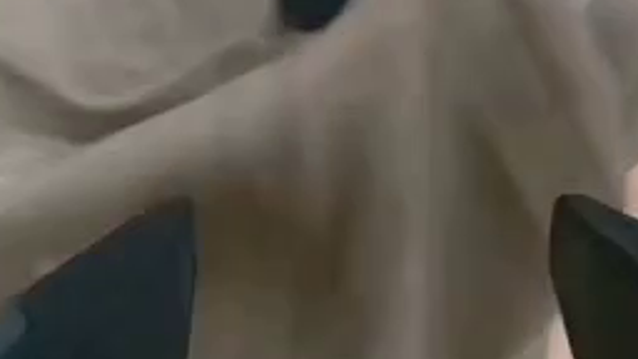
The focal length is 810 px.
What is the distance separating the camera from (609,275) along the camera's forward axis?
8.8cm

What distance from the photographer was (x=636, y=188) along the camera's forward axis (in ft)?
1.392

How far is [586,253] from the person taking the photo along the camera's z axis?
93 mm

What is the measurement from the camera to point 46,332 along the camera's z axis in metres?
0.067
